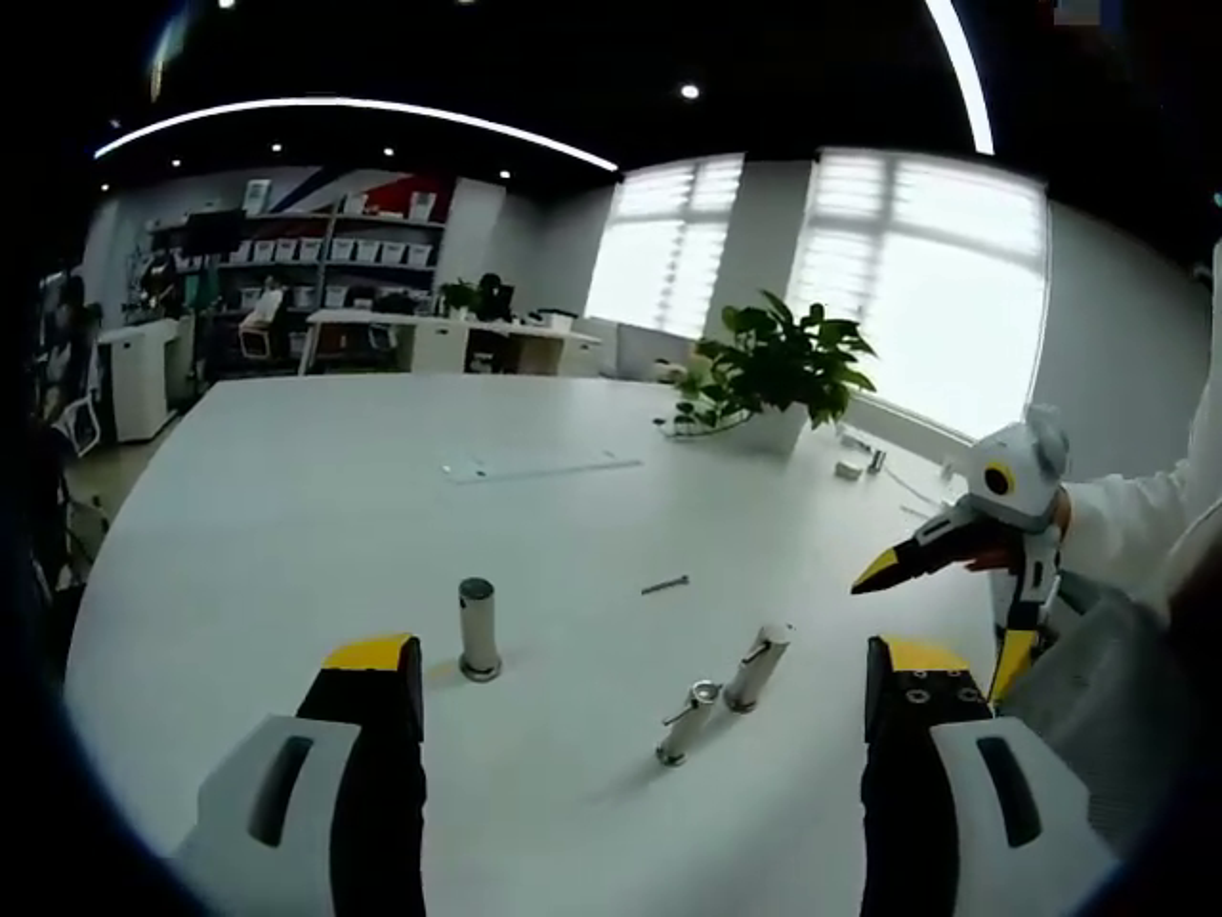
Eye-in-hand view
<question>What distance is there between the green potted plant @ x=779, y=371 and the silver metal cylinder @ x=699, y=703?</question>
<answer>77.7cm.</answer>
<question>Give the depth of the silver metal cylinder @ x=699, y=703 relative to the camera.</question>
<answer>15.8cm.</answer>
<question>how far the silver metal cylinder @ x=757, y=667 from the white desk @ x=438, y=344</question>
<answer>290.3cm.</answer>
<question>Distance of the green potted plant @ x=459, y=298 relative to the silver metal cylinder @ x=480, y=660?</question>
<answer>335.3cm.</answer>
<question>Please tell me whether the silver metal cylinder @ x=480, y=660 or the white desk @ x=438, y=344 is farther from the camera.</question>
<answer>The white desk.</answer>
